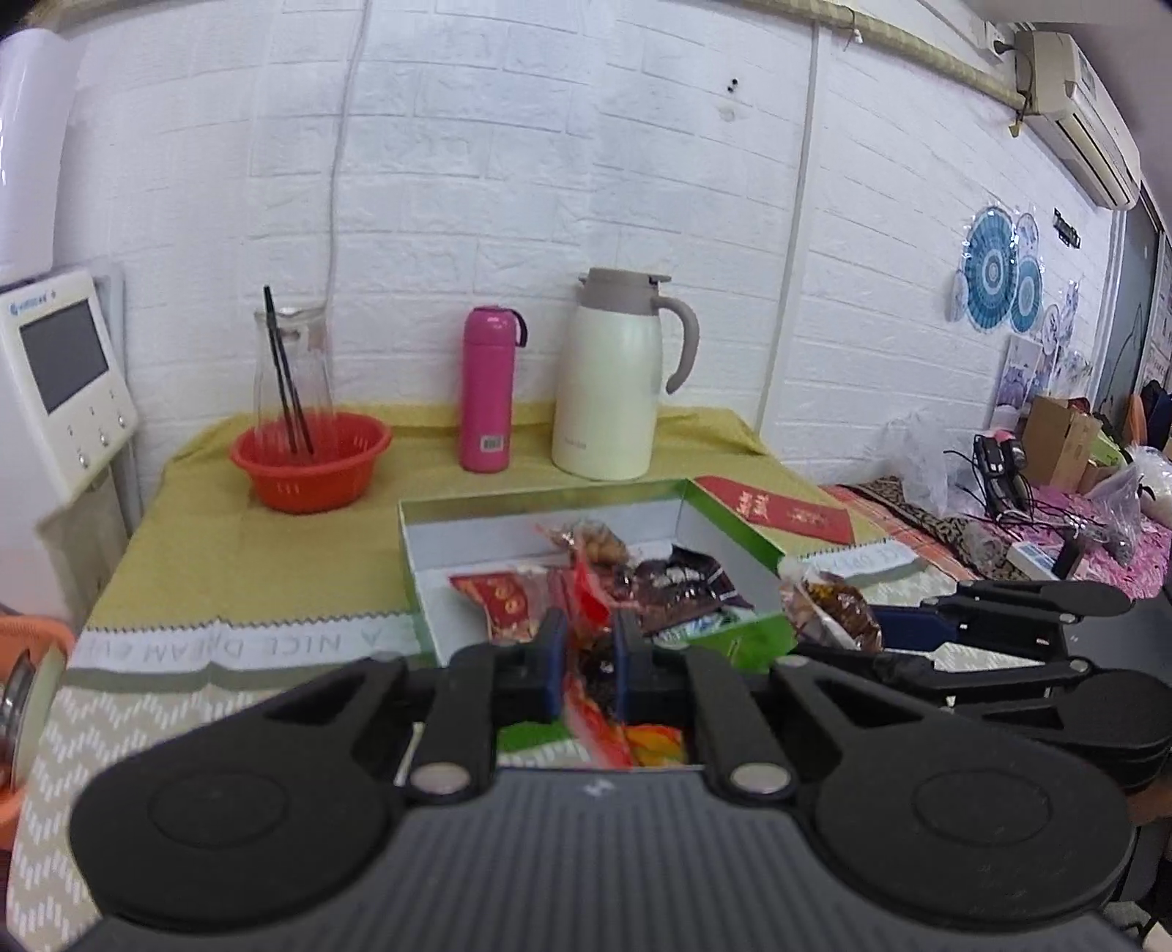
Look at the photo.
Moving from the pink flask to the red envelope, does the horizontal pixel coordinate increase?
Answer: yes
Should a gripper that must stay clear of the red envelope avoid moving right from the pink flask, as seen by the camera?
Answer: yes
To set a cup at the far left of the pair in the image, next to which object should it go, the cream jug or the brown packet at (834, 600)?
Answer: the cream jug
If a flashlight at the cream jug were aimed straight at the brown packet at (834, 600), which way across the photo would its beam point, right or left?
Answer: right
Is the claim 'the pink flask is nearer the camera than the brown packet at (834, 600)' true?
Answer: no
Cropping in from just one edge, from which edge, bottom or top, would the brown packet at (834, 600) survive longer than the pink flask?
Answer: top
